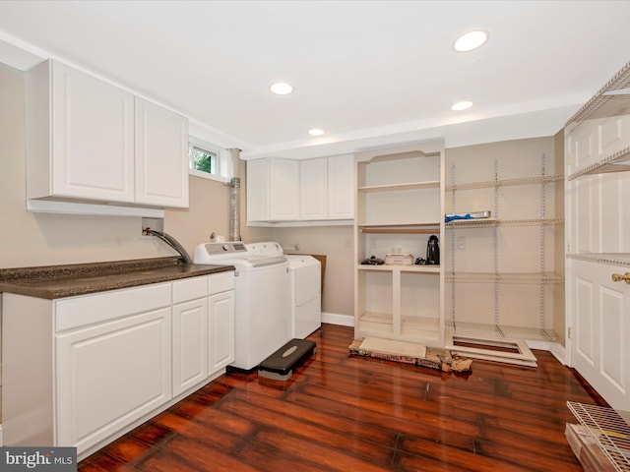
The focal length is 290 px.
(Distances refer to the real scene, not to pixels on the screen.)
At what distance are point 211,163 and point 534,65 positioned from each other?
10.0ft

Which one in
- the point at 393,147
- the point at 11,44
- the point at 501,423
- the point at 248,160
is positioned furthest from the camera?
the point at 248,160

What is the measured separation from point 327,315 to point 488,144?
286 centimetres

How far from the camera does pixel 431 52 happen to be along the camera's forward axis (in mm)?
1745

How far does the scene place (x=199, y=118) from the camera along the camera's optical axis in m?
2.67

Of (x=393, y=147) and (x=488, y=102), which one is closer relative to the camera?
(x=488, y=102)

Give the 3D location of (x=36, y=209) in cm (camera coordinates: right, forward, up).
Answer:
(-174, 181, 16)

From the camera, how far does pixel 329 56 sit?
5.81 ft

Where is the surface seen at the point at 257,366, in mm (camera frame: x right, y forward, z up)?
(-510, 2568, -1156)

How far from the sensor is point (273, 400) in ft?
6.91

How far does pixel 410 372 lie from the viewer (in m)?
2.57

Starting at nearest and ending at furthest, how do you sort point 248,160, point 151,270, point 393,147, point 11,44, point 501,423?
point 11,44, point 501,423, point 151,270, point 393,147, point 248,160

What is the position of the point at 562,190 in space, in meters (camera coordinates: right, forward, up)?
(2.33, 2.73, 0.43)

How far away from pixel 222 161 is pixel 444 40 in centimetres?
262

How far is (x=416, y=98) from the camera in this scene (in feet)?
7.63

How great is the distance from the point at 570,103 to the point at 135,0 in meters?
2.94

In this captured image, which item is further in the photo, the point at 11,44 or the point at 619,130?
the point at 619,130

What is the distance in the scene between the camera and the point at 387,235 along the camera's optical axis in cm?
370

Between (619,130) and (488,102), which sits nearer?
(619,130)

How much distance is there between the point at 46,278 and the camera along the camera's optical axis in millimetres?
1824

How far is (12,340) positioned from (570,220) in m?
4.13

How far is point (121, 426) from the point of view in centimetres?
167

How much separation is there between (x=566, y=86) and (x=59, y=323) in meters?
3.50
